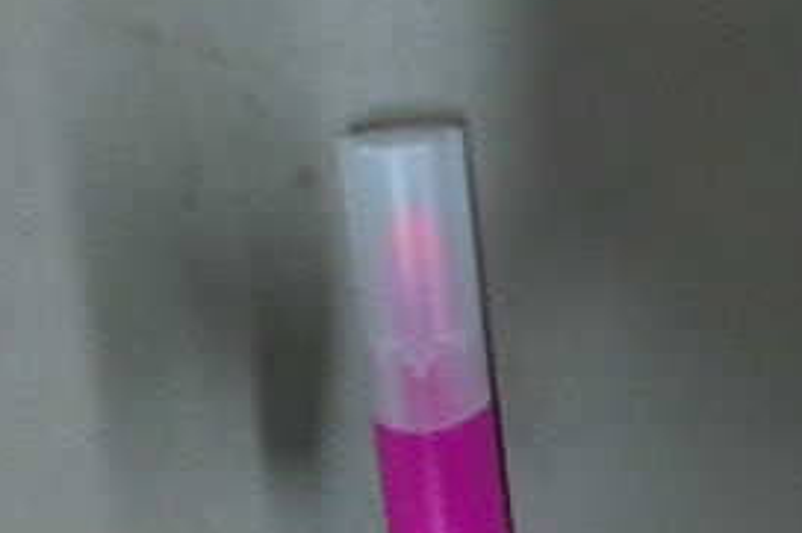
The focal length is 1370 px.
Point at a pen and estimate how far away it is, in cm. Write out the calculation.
Location: (402, 172)
Edge pixels: (384, 497), (502, 482)
Span in the image = √((502 - 384)² + (497 - 482)²) = 119 px
True span ≈ 1.4 cm
Depth = focal length · true span / span in the image = 1370 · 1.4 / 119 = 16.1 cm
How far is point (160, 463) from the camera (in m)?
0.171
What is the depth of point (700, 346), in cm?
16.4
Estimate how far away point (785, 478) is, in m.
0.167
